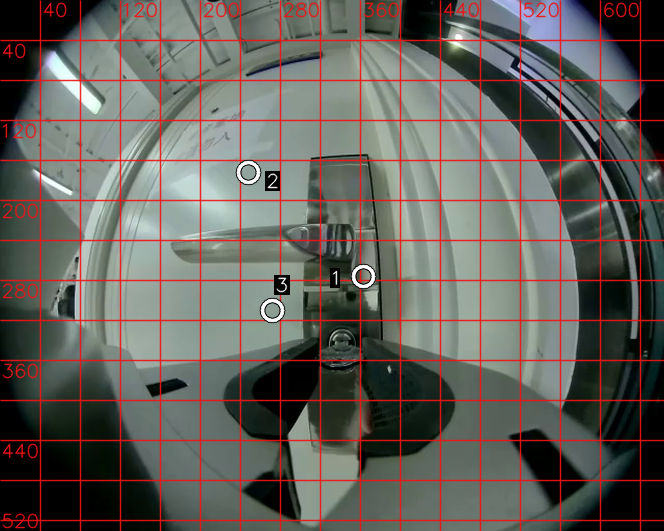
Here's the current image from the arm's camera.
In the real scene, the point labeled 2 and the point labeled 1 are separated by 205 millimeters, point to point.
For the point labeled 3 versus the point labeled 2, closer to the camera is the point labeled 3.
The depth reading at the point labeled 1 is 130 millimeters.
